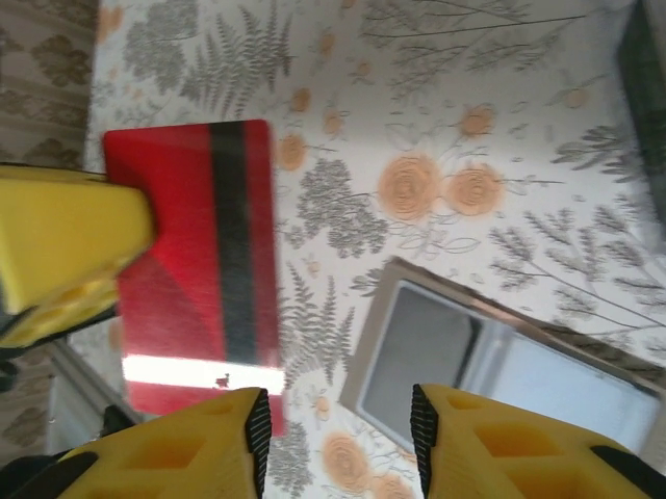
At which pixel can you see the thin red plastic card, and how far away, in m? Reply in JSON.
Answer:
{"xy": [199, 271], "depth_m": 0.111}

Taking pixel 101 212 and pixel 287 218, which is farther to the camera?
pixel 287 218

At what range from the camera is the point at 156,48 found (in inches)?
17.27

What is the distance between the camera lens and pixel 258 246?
0.10 m

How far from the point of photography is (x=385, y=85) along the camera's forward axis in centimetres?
26.2

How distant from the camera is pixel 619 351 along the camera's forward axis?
0.18m

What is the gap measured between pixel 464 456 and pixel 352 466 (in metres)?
0.25

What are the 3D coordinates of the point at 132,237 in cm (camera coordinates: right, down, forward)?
(-5.5, -0.3, 10.9)

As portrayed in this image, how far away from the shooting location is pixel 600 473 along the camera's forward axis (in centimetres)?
5.6

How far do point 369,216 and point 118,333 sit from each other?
1.278ft

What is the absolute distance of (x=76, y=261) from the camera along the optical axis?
0.337 feet

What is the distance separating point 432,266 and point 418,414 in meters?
0.16

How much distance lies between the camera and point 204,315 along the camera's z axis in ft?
0.37

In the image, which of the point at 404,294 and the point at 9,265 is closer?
the point at 9,265

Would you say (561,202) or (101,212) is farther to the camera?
(561,202)

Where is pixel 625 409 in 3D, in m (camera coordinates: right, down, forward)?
(0.128, 0.071, 0.178)

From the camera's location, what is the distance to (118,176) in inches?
4.43
